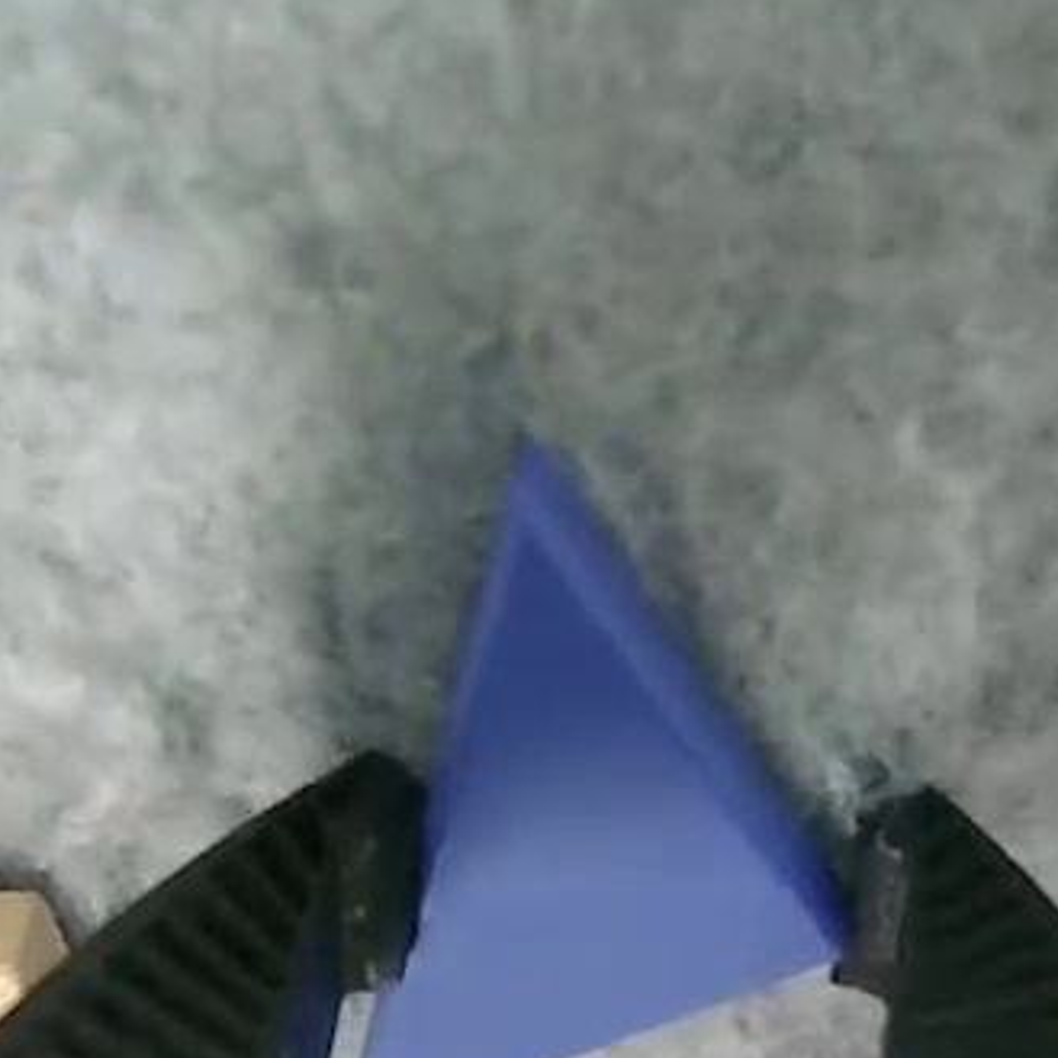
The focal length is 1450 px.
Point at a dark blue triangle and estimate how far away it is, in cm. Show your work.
Location: (625, 879)
Edge pixels: (431, 783), (833, 886)
Apparent size = sqrt((833 - 431)^2 + (886 - 783)^2) = 415 px
Actual size ≈ 3.3 cm
Distance = focal length * actual size / apparent size = 1450 * 3.3 / 415 = 11.5 cm
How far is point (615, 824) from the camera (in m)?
0.110
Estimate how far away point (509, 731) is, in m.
0.106
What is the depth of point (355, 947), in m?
0.110
